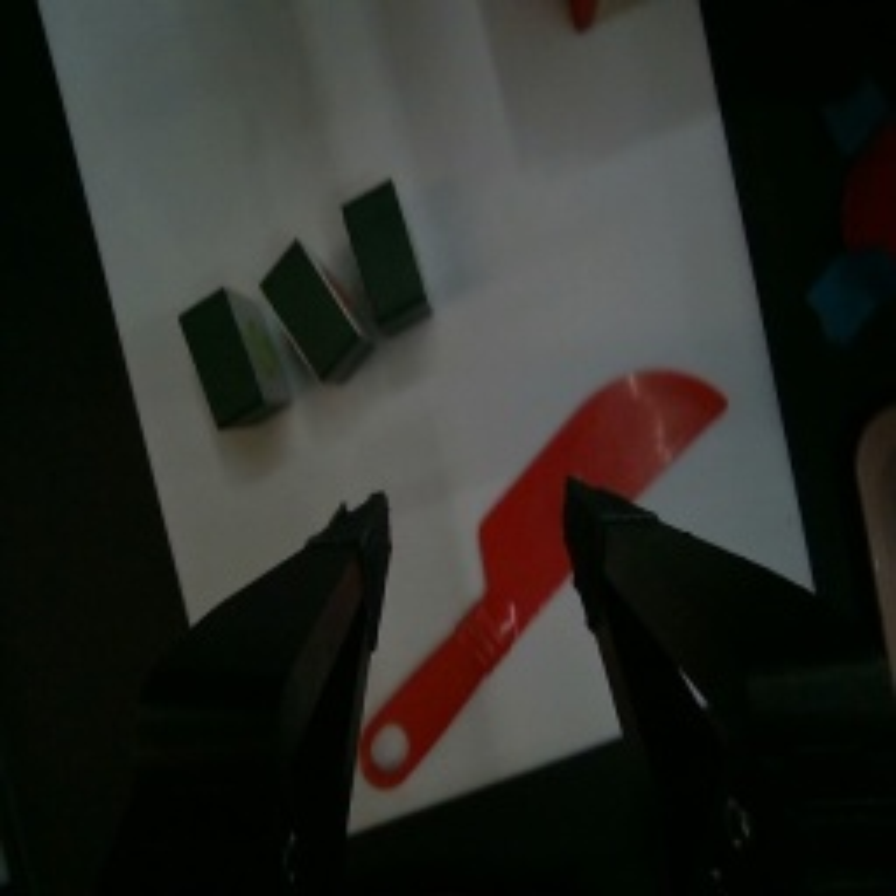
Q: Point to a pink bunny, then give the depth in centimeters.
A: not found
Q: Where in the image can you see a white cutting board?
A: [561, 250]
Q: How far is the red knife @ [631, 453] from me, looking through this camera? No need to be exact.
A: about 24 centimeters
